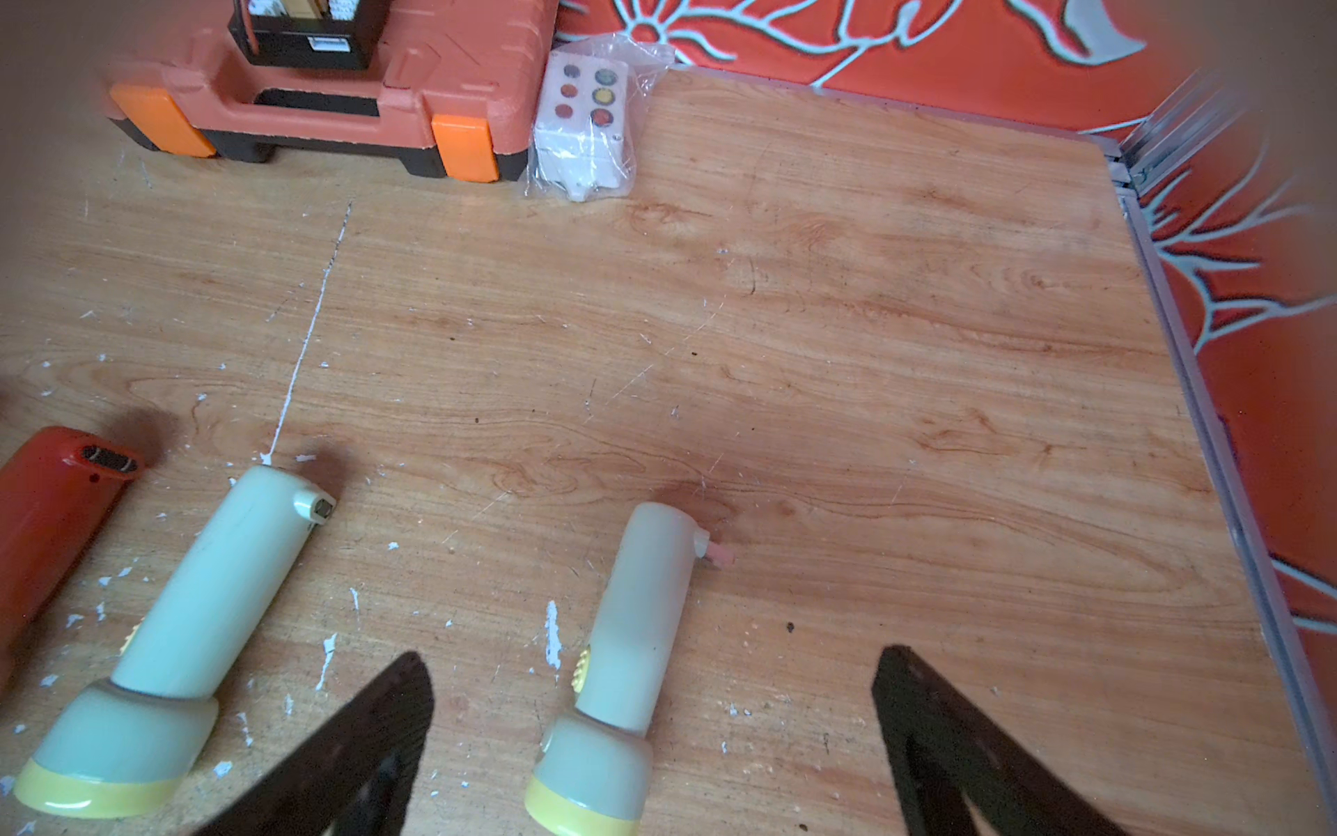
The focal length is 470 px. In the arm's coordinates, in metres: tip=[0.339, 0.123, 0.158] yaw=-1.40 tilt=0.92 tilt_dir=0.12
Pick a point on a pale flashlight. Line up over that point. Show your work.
Pale flashlight: pixel (638, 614)
Where the gripper would land: (638, 663)
Gap right in the picture ≈ -0.001 m
Gap up in the picture ≈ 0.017 m
Picture right, in the arm's axes = (cos(yaw), sin(yaw)) = (cos(-1.40), sin(-1.40)) = (0.170, -0.985)
Picture up, in the arm's axes = (-sin(yaw), cos(yaw)) = (0.985, 0.170)
Move = gap right × picture right + gap up × picture up = -0.001 × (0.170, -0.985) + 0.017 × (0.985, 0.170) = (0.017, 0.004) m
Goal = tip + move = (0.339, 0.123) + (0.017, 0.004) = (0.356, 0.127) m
Distance to move = √(0.017² + 0.004²) = 0.017 m
Lined up to begin with (within 0.02 m)? 0.017 < 0.02, so yes
